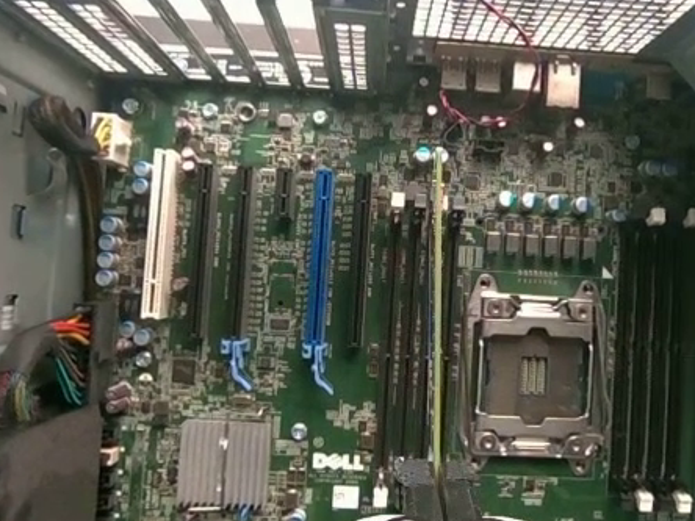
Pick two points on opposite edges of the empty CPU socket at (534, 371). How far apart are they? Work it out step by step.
True size: about 8.4 cm
Edge pixels: (529, 456), (539, 296)
Size in pixels = sqrt((539 - 529)^2 + (456 - 296)^2) = 160 px
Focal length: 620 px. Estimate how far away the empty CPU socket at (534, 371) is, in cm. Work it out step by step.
Distance = focal length * true size / size in pixels = 620 * 8.4 / 160 = 32.5 cm
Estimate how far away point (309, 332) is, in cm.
31.7
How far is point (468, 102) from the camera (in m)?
0.333
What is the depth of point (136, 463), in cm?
31.6
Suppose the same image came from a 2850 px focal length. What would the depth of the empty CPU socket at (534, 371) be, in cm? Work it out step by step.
Distance = focal length * true size / size in pixels = 2850 * 8.4 / 160 = 149.6 cm
